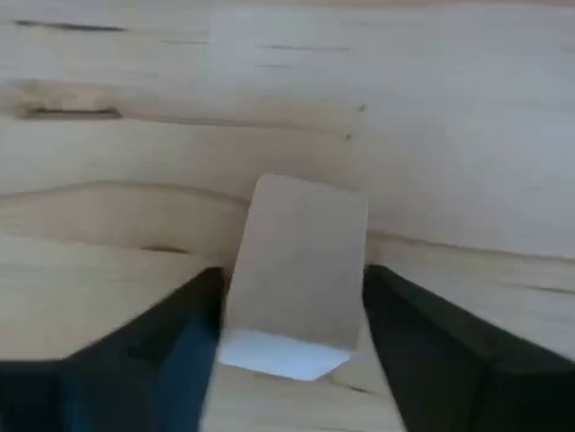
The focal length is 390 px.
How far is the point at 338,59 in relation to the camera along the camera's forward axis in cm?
9.2

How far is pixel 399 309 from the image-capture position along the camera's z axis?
0.279ft

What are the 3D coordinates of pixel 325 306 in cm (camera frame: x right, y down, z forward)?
(0.8, 2.0, 8.4)

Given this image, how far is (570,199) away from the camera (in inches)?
3.95

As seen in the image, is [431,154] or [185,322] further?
[431,154]

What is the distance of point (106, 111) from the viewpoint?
0.310 feet

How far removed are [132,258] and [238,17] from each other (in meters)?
0.07

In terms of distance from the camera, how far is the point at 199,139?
0.10m

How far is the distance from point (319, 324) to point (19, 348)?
0.311 ft

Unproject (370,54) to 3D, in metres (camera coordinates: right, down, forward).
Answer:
(0.019, -0.038, 0.092)

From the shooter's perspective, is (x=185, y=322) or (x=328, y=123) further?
(x=328, y=123)

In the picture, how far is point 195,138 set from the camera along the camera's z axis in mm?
96

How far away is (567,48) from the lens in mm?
92

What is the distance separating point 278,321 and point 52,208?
0.07 meters

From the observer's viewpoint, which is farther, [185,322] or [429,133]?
[429,133]

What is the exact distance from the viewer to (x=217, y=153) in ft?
0.32

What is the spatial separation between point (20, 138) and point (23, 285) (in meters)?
0.04
